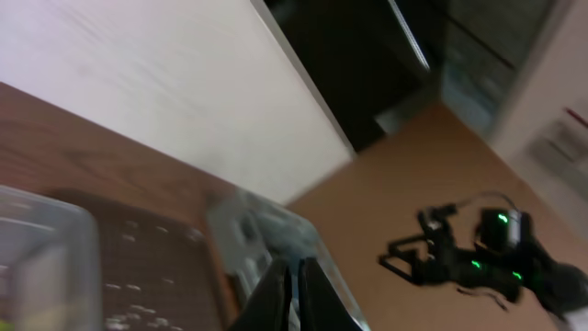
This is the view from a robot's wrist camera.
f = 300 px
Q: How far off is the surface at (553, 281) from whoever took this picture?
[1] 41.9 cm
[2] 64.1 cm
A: 1
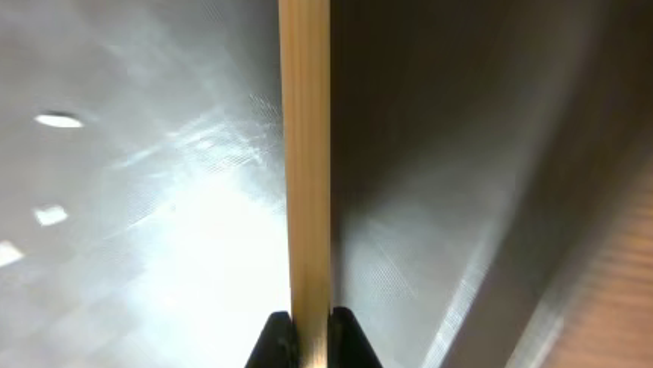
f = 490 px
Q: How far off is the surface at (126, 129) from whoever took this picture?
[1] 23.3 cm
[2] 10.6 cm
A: 2
